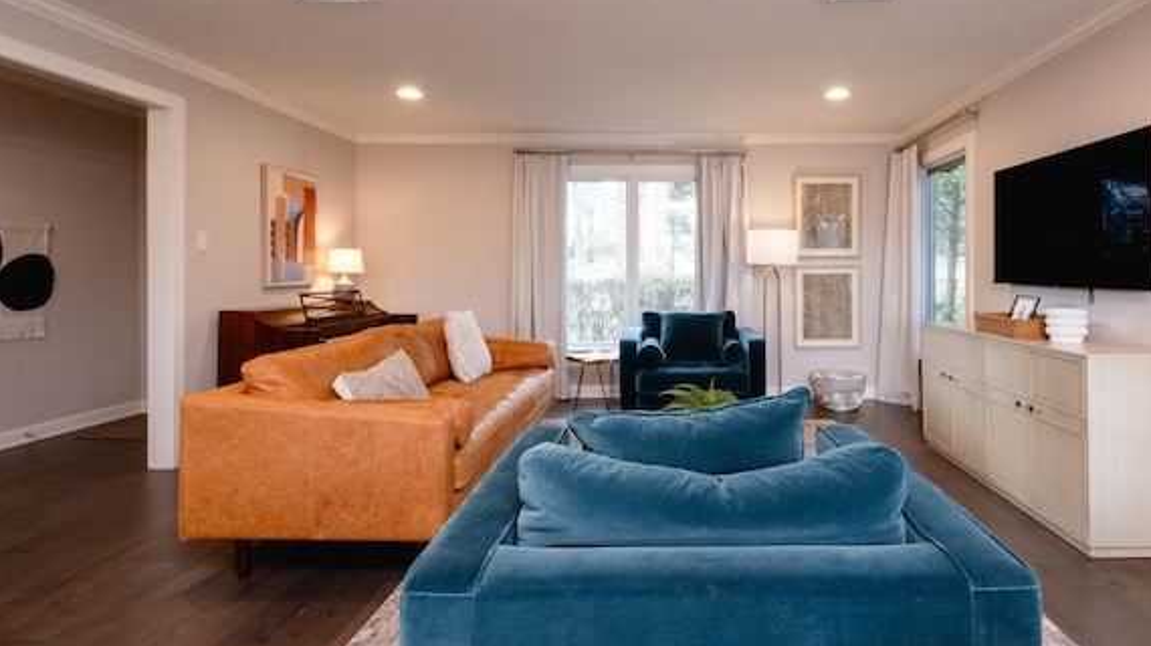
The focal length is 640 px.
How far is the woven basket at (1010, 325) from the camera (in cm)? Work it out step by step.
Edge pixels: (974, 321), (1045, 329)
Physical size ≈ 36.4 cm
Size in pixels = √((1045 - 974)² + (329 - 321)²) = 71 px
Depth = focal length × physical size / size in pixels = 640 × 36.4 / 71 = 328.1 cm
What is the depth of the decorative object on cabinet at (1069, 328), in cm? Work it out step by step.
Edge pixels: (1044, 322), (1089, 322)
Physical size ≈ 20.9 cm
Size in pixels = 1089 - 1044 = 45 px
Depth = focal length × physical size / size in pixels = 640 × 20.9 / 45 = 297.2 cm
